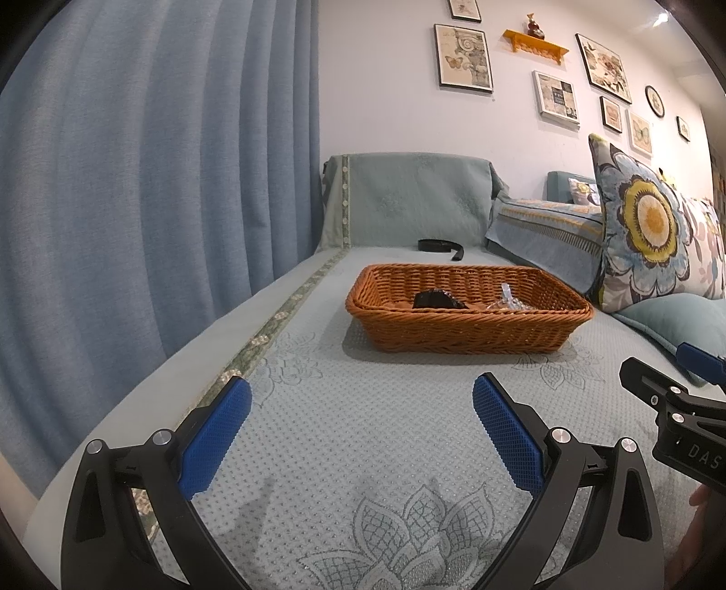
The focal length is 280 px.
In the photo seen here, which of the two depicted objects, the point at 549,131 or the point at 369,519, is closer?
the point at 369,519

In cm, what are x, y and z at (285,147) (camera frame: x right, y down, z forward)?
(-25.6, -50.5, 79.6)

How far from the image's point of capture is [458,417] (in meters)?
0.204

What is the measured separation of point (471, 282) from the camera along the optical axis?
41.1cm

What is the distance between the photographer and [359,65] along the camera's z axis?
1.110 metres

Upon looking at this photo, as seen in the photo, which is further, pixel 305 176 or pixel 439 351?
pixel 305 176

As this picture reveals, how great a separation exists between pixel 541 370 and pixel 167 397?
1.321 ft

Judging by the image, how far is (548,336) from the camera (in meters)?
0.259

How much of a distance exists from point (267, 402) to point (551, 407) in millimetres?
257

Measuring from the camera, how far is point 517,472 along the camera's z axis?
0.061m

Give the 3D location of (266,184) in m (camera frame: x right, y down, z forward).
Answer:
(-0.282, -0.339, 0.732)

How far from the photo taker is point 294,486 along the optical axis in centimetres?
14.8

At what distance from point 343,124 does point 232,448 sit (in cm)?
147.3

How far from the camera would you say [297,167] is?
1043mm

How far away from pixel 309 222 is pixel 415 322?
1078 millimetres

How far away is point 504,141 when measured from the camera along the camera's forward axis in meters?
1.169

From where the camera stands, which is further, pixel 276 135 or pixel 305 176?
pixel 305 176

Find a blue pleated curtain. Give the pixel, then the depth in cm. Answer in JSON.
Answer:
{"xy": [136, 191], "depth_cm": 30.8}
